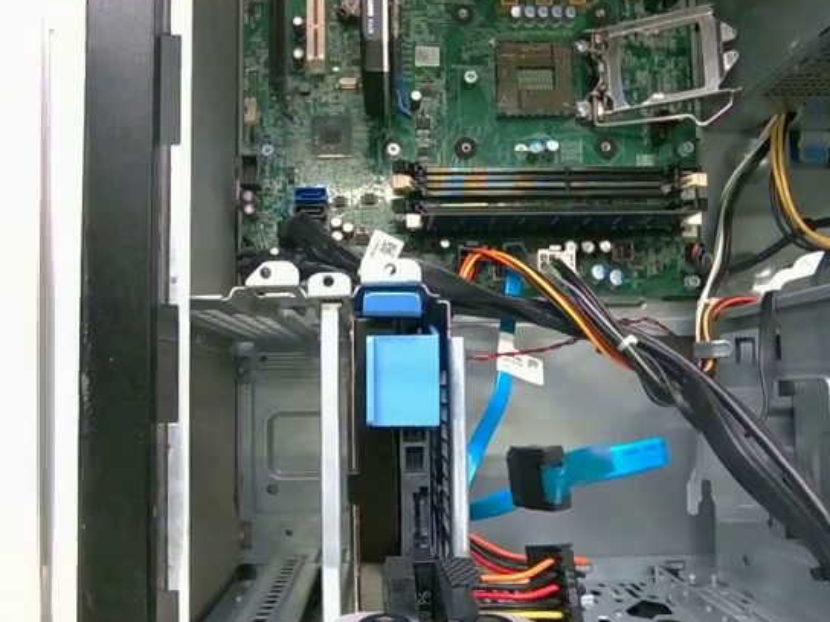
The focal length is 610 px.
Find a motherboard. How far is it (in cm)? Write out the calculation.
Location: (415, 110)
Opposite edges: (243, 139), (696, 139)
Size in the image = 696 - 243 = 453 px
True size ≈ 24.2 cm
Distance from the camera = focal length · true size / size in the image = 610 · 24.2 / 453 = 32.6 cm
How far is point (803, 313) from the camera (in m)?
0.24
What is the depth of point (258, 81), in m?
0.33
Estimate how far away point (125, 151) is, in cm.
16.1
